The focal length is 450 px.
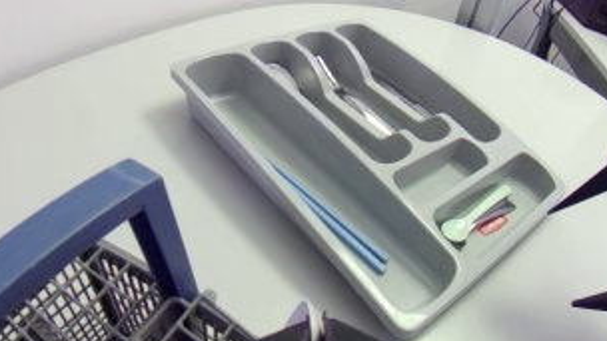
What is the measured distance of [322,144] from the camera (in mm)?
437

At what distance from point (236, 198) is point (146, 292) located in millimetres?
208

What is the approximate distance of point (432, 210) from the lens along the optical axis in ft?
1.232

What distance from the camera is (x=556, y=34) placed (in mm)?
1163

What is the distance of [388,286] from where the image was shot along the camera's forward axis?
36.0cm

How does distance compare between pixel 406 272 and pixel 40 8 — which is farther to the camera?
pixel 40 8

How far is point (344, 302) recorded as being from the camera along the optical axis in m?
0.347

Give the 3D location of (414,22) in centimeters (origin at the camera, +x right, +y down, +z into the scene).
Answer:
(19.9, -27.3, 78.1)

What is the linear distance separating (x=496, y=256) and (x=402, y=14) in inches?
22.49

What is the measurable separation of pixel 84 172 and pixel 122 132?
6.8 cm

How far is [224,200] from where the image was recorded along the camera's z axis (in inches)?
16.23

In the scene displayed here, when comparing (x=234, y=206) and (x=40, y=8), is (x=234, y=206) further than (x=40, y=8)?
No

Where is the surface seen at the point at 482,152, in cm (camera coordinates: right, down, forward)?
(18.5, -2.1, 44.6)

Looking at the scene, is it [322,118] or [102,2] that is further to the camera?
[102,2]

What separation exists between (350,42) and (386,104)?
0.133 meters

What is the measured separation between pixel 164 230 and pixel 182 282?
4.0cm

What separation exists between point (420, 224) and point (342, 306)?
94mm

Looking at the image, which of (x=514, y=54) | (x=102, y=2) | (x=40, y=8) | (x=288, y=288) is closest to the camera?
(x=288, y=288)

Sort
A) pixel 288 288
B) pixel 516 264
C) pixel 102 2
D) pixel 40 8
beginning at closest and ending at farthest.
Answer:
pixel 288 288 → pixel 516 264 → pixel 40 8 → pixel 102 2

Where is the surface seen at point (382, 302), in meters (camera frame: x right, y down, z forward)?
(0.056, 0.094, 0.311)

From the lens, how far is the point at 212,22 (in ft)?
2.214

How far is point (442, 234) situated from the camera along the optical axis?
0.387 metres

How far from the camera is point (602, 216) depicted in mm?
465
